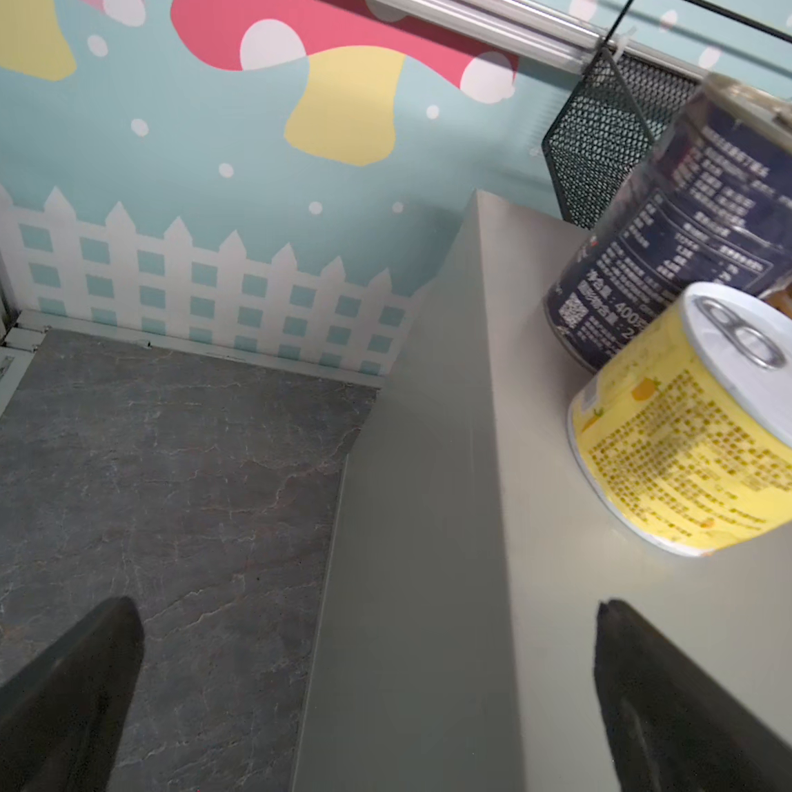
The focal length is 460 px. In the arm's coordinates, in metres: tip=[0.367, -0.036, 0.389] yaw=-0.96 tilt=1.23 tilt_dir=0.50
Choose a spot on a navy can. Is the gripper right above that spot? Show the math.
Navy can: pixel (752, 192)
Going straight down, the gripper lands at: (217, 776)
Gap right in the picture ~ 0.123 m
Gap up in the picture ~ 0.120 m
Picture right, in the arm's axes = (cos(yaw), sin(yaw)) = (cos(-0.96), sin(-0.96)) = (0.574, -0.819)
Picture up, in the arm's axes = (-sin(yaw), cos(yaw)) = (0.819, 0.574)
Move = gap right * picture right + gap up * picture up = 0.123 * (0.574, -0.819) + 0.120 * (0.819, 0.574) = (0.169, -0.032) m
New position = tip + move = (0.367, -0.036) + (0.169, -0.032) = (0.536, -0.068) m
Length of the move = sqrt(0.169**2 + (-0.032)**2) = 0.172 m
Lined up (within 0.02 m)? 0.172 >= 0.02, so no
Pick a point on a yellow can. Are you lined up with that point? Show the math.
Yellow can: pixel (724, 428)
Going straight down, the gripper lands at: (217, 776)
Gap right in the picture ~ 0.110 m
Gap up in the picture ~ 0.054 m
Picture right, in the arm's axes = (cos(yaw), sin(yaw)) = (cos(-0.96), sin(-0.96)) = (0.574, -0.819)
Picture up, in the arm's axes = (-sin(yaw), cos(yaw)) = (0.819, 0.574)
Move = gap right * picture right + gap up * picture up = 0.110 * (0.574, -0.819) + 0.054 * (0.819, 0.574) = (0.107, -0.059) m
New position = tip + move = (0.367, -0.036) + (0.107, -0.059) = (0.474, -0.095) m
Length of the move = sqrt(0.107**2 + (-0.059)**2) = 0.122 m
Lined up (within 0.02 m)? 0.122 >= 0.02, so no
